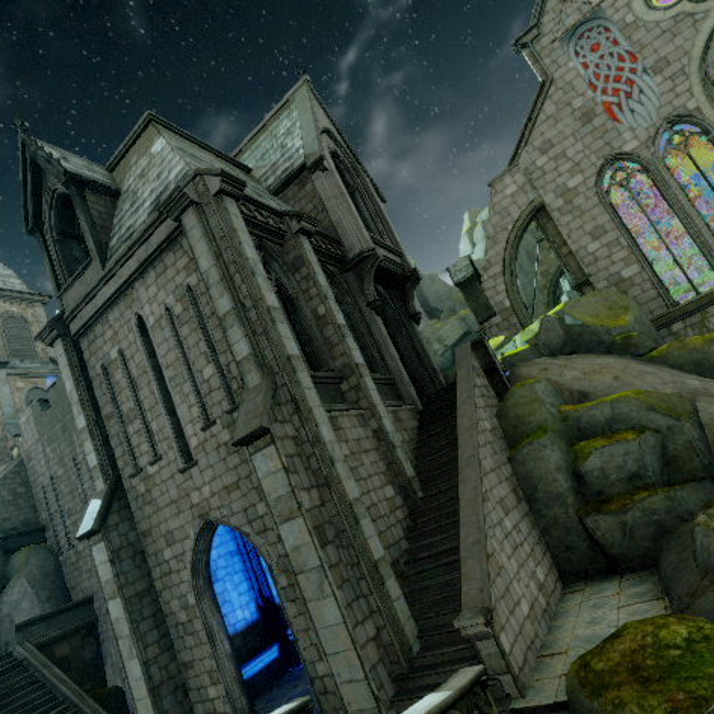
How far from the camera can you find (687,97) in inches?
837

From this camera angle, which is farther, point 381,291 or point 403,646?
point 381,291

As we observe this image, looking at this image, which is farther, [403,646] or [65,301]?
[65,301]

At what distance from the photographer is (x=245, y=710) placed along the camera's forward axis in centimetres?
1120

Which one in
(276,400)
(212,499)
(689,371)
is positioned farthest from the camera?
(689,371)

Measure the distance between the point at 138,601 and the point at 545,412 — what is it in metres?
12.3

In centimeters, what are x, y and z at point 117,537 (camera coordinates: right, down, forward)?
(-666, 501, 1250)

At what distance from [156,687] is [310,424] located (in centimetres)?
819

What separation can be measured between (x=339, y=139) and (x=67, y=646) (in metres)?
23.8

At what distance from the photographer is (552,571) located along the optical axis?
11868 millimetres

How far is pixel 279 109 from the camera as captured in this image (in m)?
22.5

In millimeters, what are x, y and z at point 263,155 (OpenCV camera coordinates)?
(-4108, -8621, 21475)

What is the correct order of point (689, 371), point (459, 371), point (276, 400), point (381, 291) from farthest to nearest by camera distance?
point (381, 291) > point (689, 371) > point (459, 371) > point (276, 400)

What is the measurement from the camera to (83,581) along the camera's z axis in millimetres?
19577

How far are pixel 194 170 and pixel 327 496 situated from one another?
853 centimetres

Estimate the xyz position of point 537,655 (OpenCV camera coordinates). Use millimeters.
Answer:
(3270, 5459, 8671)

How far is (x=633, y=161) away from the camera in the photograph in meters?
22.1

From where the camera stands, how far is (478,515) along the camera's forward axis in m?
9.75

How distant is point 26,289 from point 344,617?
116ft

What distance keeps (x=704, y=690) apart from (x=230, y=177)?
1240 centimetres

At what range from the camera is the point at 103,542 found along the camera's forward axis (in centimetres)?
1221

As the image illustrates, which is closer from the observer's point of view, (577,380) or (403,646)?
(403,646)

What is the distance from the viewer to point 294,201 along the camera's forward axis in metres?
19.2
